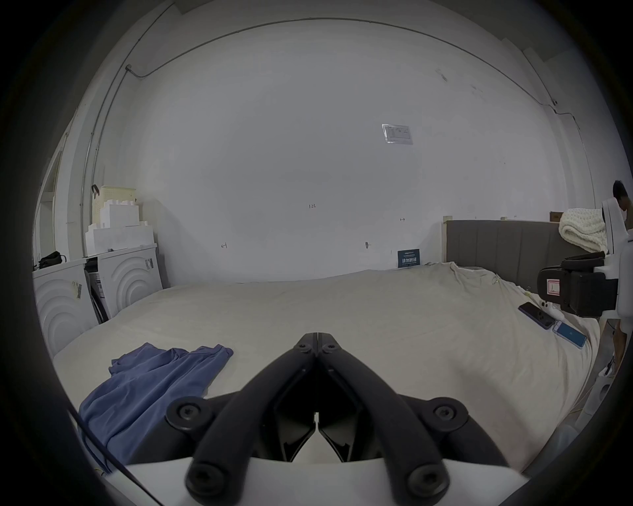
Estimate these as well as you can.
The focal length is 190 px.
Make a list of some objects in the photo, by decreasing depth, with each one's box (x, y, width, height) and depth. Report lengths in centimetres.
dark blue sign: [398, 249, 22, 19]; 121.4 cm
white paper notice: [382, 124, 30, 21]; 109.0 cm

